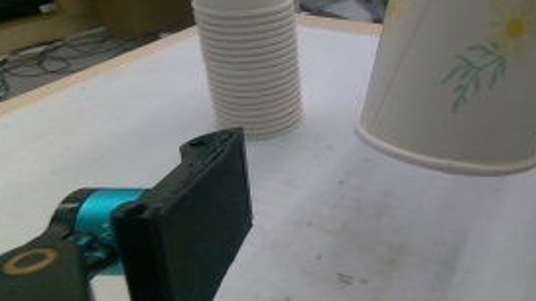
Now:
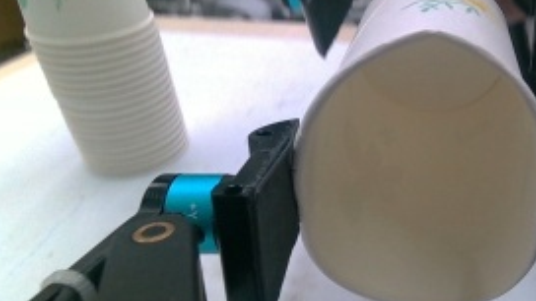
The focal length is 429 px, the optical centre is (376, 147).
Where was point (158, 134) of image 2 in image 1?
[281, 104]
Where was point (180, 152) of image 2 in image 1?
[295, 124]
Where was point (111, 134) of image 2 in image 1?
[243, 98]
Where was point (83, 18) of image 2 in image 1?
out of view
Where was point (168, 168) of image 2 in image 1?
[284, 136]
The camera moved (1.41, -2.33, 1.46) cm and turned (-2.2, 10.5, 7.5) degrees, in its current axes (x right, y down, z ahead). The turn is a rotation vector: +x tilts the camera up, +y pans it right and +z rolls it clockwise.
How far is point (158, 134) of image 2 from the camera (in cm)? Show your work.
Same point in image 1: (281, 104)
Lens distortion: small
With the camera's turn undone = (281, 104) rotated by (2.2, -10.5, -7.5) degrees = (187, 103)
Disparity in y = 103 - 134 = -31 px
Pixels from centre = 103 - 147 = -44 px
Depth = (focal length · move down - pixels from centre · move ahead) / disparity = (429 · (-2.33) - (-44) · 1.46) / (-31) = (-999.57 - (-64.24)) / (-31) = -935.33 / (-31) = 30.2 cm
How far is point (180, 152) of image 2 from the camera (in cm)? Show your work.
Same point in image 1: (295, 124)
Lens distortion: small
With the camera's turn undone = (295, 124) rotated by (2.2, -10.5, -7.5) degrees = (206, 122)
Disparity in y = 122 - 152 = -30 px
Pixels from centre = 122 - 147 = -25 px
Depth = (focal length · move down - pixels from centre · move ahead) / disparity = (429 · (-2.33) - (-25) · 1.46) / (-30) = (-999.57 - (-36.5)) / (-30) = -963.07 / (-30) = 32.1 cm
